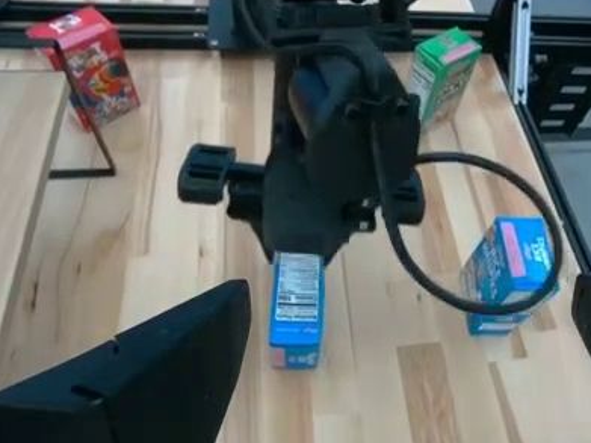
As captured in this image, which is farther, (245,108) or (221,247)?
(245,108)

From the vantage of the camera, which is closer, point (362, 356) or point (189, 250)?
point (362, 356)

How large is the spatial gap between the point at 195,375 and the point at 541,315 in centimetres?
51.4

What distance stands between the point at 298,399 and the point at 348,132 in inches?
11.73

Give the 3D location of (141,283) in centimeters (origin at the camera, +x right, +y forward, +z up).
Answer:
(-15.2, 51.9, -6.2)

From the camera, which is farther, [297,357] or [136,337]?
[297,357]

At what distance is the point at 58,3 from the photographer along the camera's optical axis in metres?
0.713

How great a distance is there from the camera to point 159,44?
0.705 m

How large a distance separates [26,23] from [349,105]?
25.25 inches

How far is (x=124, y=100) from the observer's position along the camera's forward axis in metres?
0.624

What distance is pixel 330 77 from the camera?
244 mm

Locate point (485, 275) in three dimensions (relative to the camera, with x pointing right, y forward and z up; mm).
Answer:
(182, 448, -52)

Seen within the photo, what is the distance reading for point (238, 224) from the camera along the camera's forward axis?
55.8 cm

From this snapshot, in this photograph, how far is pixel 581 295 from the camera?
98 millimetres

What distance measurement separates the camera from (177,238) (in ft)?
1.798

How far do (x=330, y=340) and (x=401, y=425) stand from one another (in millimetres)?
104

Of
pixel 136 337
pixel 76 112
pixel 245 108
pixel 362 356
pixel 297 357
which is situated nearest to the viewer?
pixel 136 337

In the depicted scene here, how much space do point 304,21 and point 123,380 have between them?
0.774ft

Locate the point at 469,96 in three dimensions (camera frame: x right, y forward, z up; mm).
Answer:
(256, 692, 186)

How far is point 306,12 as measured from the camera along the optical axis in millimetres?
264

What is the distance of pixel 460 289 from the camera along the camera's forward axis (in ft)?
1.704

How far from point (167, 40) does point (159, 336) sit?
69.3 cm

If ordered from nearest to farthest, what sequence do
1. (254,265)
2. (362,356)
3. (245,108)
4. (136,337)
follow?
(136,337) < (362,356) < (254,265) < (245,108)
